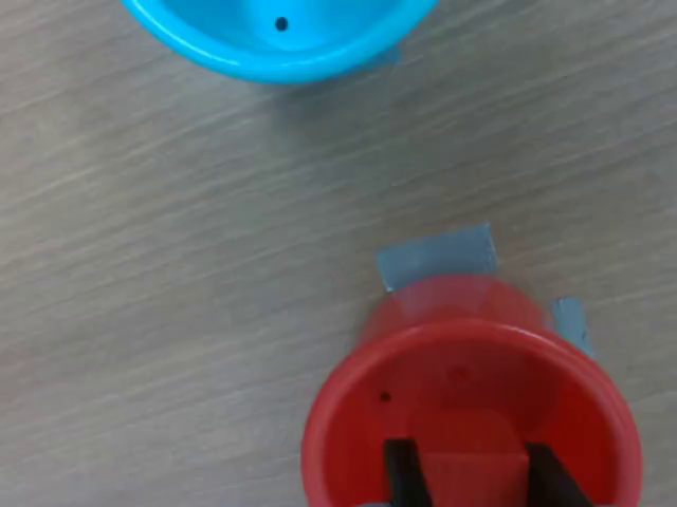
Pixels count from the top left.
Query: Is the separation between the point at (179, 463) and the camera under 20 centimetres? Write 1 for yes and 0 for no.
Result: 0
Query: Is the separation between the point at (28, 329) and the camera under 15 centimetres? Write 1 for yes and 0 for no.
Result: 0
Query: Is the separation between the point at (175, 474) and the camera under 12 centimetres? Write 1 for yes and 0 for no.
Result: 0
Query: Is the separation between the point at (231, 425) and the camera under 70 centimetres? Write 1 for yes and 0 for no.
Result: 1
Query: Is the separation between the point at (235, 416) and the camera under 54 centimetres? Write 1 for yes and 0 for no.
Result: 1
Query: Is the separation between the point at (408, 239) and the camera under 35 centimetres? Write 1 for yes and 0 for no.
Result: 1
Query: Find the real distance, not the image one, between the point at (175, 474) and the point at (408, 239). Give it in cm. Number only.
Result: 14.9
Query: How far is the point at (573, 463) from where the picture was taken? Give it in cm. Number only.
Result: 21.1
